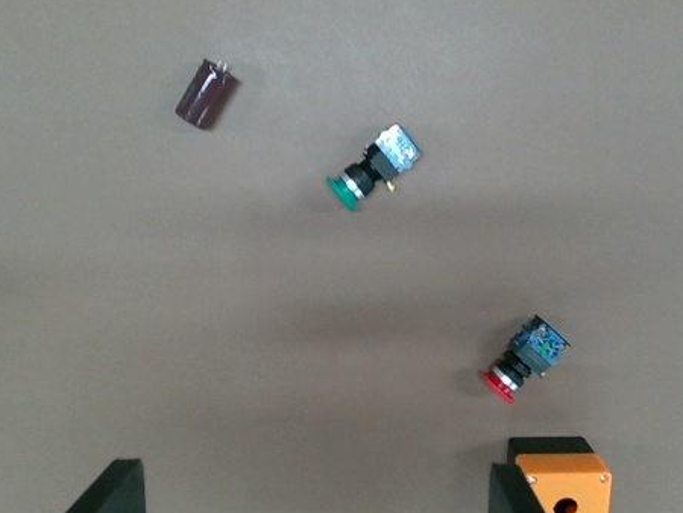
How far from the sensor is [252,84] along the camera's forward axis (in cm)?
50.1

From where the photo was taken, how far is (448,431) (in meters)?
0.57

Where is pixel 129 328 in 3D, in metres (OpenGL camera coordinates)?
(-0.198, -0.068, -0.555)

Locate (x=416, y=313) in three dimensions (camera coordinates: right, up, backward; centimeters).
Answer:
(7.0, -5.3, -54.1)

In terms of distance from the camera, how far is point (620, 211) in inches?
20.19

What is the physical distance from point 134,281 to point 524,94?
38.4cm

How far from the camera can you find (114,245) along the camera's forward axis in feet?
1.76

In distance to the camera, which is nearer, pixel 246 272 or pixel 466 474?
pixel 246 272

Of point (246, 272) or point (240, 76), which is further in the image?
point (246, 272)

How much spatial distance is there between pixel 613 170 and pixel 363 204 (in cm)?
22.1

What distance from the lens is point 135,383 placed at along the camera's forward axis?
0.57 m

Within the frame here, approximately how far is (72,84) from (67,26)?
4.6 centimetres

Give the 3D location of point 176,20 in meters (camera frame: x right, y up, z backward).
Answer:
(-0.136, 0.196, -0.492)

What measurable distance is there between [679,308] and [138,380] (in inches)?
20.20

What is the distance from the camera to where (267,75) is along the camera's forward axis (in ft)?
1.64

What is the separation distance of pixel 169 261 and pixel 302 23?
239 mm

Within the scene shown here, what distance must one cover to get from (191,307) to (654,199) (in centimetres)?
42.9

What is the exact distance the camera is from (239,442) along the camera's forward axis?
578 millimetres

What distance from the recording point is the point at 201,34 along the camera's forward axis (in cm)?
49.3

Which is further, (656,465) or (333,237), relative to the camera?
(656,465)

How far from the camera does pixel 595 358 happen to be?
54.5 cm
